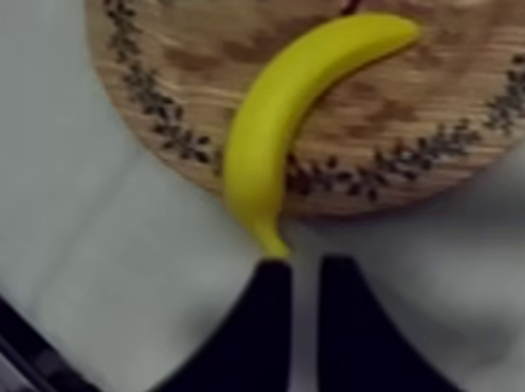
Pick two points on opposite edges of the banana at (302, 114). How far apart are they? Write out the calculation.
Real size ≈ 12.5 cm
Endpoints: (239, 222), (361, 15)
Size in the image = √((361 - 239)² + (222 - 15)²) = 240 px
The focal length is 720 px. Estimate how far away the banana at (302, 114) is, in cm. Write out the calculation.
Depth = focal length × real size / size in the image = 720 × 12.5 / 240 = 37.5 cm
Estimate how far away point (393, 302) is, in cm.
37.9
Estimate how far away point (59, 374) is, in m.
0.39
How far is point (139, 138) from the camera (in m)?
0.40
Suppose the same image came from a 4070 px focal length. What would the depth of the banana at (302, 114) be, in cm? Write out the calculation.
Depth = focal length × real size / size in the image = 4070 × 12.5 / 240 = 212.0 cm
